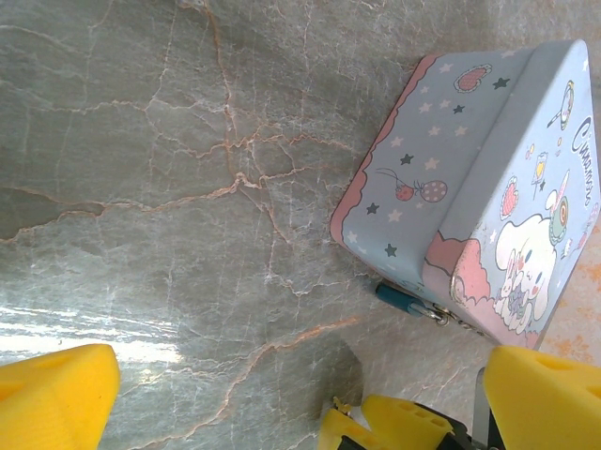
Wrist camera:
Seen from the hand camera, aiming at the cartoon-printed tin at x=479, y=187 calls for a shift up.
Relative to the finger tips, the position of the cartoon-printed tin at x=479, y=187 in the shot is higher.
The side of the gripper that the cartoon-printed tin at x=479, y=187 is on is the right.
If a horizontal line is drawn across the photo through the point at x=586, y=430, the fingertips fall above it.
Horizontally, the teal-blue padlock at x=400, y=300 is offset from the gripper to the right.
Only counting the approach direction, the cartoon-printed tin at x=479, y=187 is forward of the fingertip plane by 7.7 cm.
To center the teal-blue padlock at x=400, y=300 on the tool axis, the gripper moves 6.3 cm right and 7.2 cm down.
